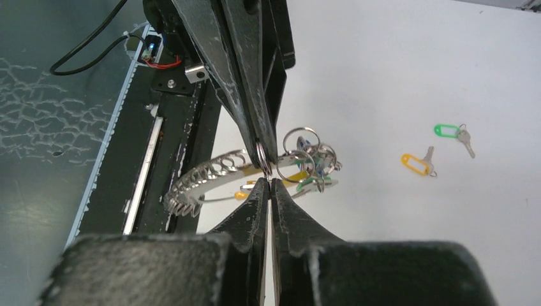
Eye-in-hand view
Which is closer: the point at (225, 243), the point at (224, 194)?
The point at (225, 243)

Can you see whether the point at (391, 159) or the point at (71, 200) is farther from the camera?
The point at (391, 159)

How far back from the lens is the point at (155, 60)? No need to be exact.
0.48 m

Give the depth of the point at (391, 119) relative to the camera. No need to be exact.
0.48 m

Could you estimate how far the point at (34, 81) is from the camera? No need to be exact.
0.45 m

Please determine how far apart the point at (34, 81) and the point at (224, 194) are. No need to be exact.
0.37 m

